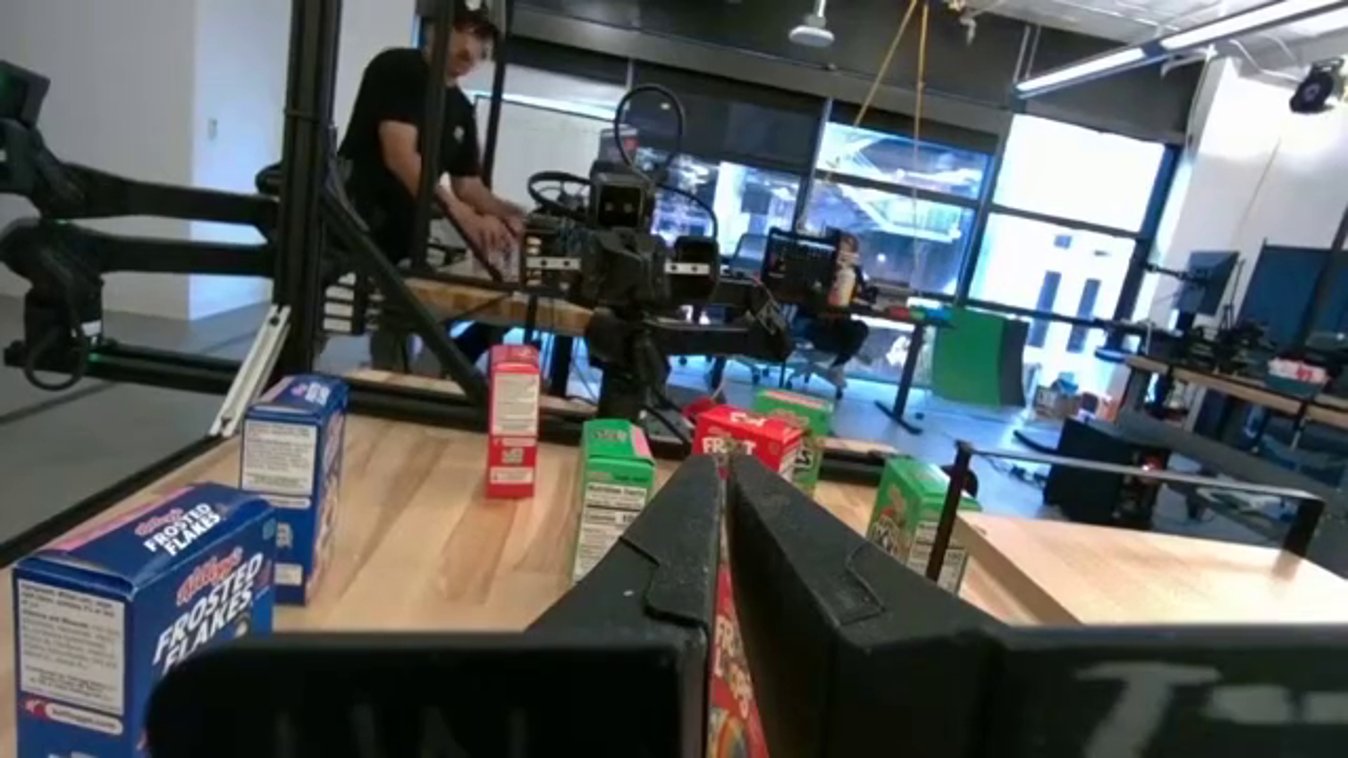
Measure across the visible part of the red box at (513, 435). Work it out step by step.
Actual size: about 13.0 cm
Opposite edges: (512, 498), (515, 346)
Size in the image = sqrt((515 - 512)^2 + (498 - 346)^2) = 152 px
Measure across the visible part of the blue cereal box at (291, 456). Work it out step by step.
Actual size: about 13.4 cm
Opposite edges: (281, 600), (297, 376)
Size in the image = sqrt((297 - 281)^2 + (600 - 376)^2) = 225 px
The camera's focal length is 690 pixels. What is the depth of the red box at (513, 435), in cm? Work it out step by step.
Distance from the camera = focal length * actual size / size in the image = 690 * 13.0 / 152 = 59.0 cm
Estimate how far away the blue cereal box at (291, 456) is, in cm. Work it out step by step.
Distance from the camera = focal length * actual size / size in the image = 690 * 13.4 / 225 = 41.1 cm
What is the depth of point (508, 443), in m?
0.586
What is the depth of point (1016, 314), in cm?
465.3
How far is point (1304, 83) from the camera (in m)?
3.968
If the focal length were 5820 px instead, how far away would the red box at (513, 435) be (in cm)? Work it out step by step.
Distance from the camera = focal length * actual size / size in the image = 5820 * 13.0 / 152 = 497.8 cm
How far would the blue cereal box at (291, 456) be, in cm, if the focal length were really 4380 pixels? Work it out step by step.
Distance from the camera = focal length * actual size / size in the image = 4380 * 13.4 / 225 = 260.9 cm
